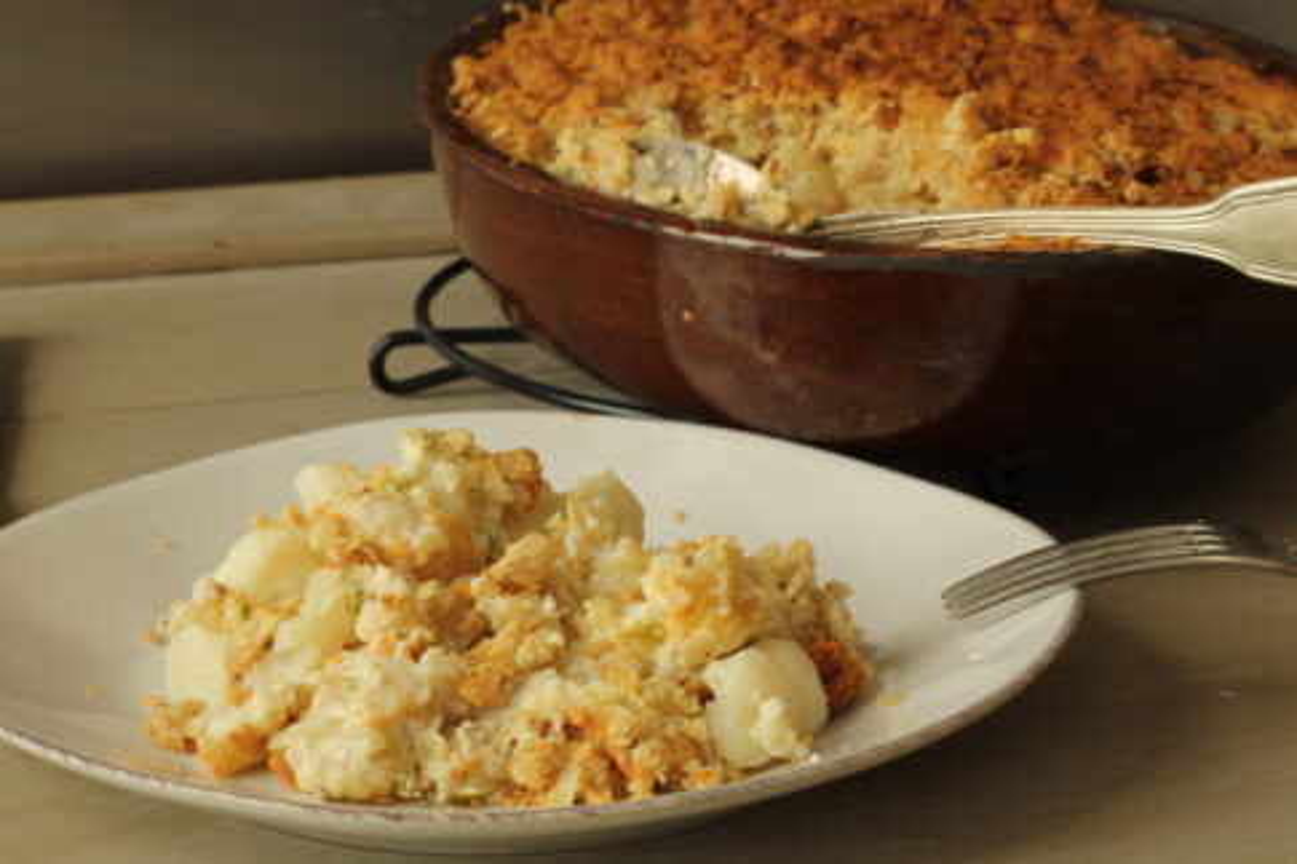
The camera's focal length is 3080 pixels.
- Can you tell me which is farther away, the black metal trivet at (578, 402) or the cauliflower floret at (763, 702)?
- the black metal trivet
- From this vantage point, how far off is pixel (405, 228)?
- about 101.9 centimeters
- So how far away from us is pixel (950, 148) in this picture?
- about 79.2 centimeters
- Depth estimate for pixel (1161, 728), please.
- about 68.3 centimeters
- the depth at pixel (1194, 252)?
- about 69.8 centimeters
